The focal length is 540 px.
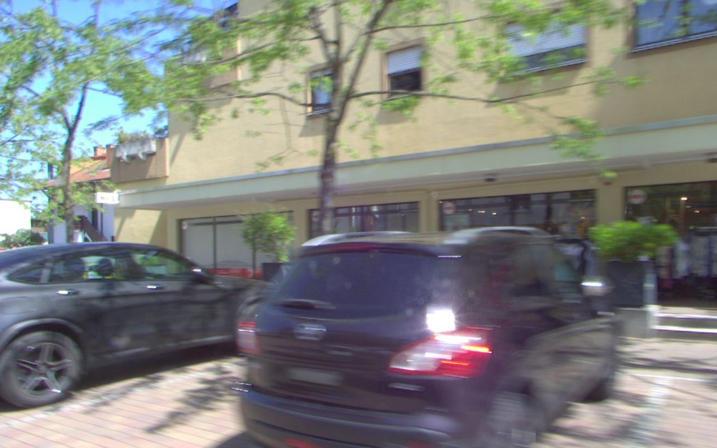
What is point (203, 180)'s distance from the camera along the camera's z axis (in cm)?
1952

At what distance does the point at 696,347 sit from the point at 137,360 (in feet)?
25.4

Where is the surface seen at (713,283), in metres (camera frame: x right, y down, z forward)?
(6.78, 1.08, 9.85)

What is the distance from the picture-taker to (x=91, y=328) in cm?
592

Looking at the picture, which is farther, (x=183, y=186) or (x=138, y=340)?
(x=183, y=186)

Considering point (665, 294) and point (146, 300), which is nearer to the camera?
point (146, 300)

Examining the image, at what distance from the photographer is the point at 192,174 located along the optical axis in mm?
19934

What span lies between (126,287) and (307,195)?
10.1 metres

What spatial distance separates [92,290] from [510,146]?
780 cm

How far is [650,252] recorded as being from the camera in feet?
25.8

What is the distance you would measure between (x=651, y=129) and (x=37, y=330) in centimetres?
942

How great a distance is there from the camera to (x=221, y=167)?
19024 millimetres

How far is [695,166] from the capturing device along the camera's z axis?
1053 centimetres

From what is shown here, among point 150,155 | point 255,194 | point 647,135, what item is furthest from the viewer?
point 150,155

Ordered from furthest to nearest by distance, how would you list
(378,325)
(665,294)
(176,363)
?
1. (665,294)
2. (176,363)
3. (378,325)

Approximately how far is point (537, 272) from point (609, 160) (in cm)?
693

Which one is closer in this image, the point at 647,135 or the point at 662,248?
the point at 662,248

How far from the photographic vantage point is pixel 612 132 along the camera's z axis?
9.50 m

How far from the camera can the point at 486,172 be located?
1125 cm

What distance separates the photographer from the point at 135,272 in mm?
6517

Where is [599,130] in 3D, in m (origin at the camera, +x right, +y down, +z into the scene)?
(3.83, -1.42, 8.45)

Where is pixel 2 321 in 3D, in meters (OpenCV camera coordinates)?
(-3.36, 0.89, 5.28)

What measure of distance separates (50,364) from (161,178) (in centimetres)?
1627
